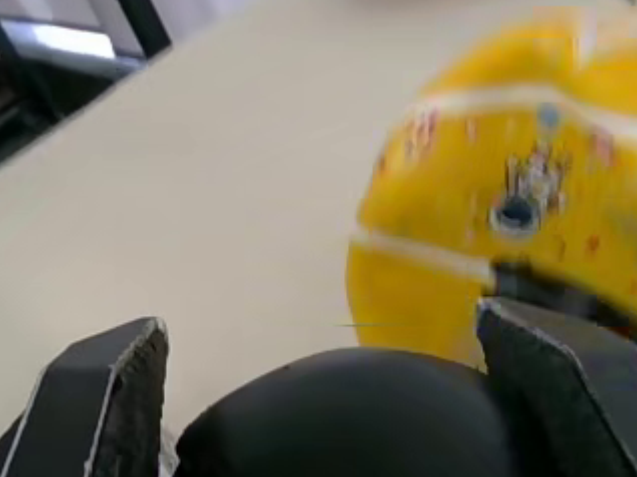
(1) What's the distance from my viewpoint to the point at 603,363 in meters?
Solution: 0.073
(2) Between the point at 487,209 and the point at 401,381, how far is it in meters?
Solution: 0.202
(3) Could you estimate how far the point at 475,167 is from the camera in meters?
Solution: 0.275
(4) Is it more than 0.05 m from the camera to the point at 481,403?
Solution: yes
